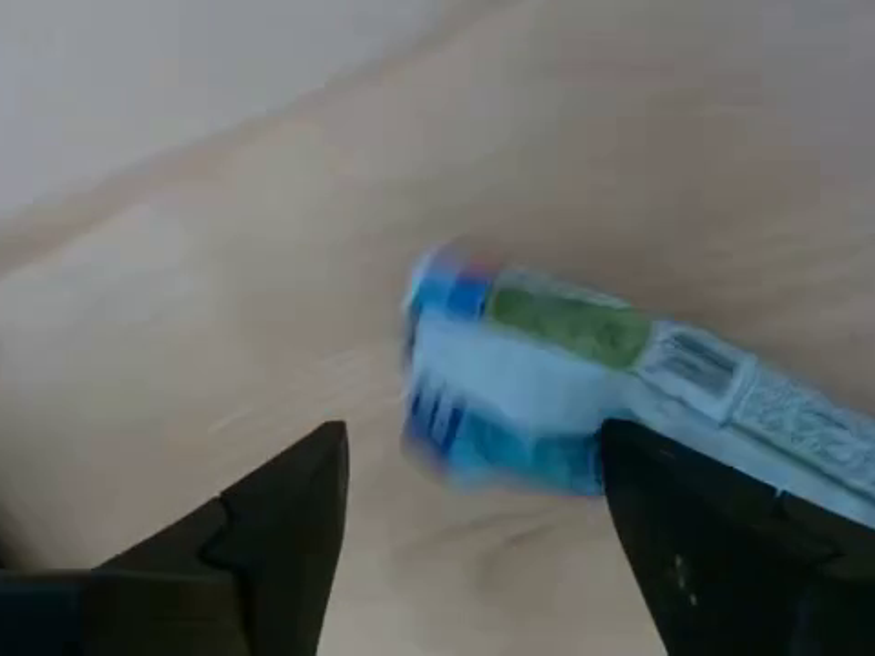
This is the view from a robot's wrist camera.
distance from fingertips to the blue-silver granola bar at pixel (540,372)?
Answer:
1.8 centimeters
